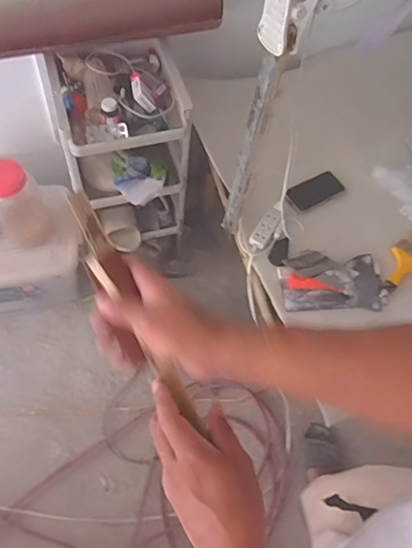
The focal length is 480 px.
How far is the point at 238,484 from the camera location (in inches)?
15.74

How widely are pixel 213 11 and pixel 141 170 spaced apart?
0.447 metres

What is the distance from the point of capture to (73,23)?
1.147 metres

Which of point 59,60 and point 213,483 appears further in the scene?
point 59,60

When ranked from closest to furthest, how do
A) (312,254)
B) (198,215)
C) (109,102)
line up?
(109,102) → (312,254) → (198,215)

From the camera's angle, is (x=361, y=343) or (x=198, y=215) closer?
(x=361, y=343)

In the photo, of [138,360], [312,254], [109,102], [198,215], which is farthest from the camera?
[198,215]

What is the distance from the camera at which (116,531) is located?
50.89 inches

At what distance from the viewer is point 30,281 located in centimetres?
147.9

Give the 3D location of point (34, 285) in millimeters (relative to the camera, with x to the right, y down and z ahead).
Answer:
(-547, 36, 1484)

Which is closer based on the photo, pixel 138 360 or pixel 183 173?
pixel 138 360

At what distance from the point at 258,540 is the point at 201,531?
0.152 feet

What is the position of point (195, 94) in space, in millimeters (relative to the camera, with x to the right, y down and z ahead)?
(-30, -519, 1369)

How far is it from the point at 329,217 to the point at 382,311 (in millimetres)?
282

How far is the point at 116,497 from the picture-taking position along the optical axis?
53.28 inches

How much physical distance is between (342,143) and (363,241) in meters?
0.285

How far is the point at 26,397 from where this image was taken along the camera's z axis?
1.486 m

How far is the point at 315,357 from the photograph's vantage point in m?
0.416

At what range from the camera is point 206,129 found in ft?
4.679

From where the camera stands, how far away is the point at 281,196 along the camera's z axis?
1.228 metres

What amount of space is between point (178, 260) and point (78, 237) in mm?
384

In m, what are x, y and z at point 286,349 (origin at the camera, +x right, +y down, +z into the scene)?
(0.069, 0.065, 0.416)

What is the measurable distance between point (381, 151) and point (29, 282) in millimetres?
1145
